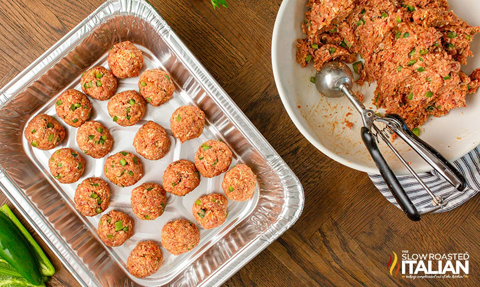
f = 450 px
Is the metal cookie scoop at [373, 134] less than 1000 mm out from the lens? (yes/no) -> yes
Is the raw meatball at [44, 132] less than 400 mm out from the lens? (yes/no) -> no
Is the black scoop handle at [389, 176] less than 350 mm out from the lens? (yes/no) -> no
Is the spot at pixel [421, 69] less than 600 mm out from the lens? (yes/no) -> yes
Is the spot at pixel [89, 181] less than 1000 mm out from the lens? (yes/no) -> yes
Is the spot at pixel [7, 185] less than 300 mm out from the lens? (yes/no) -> no
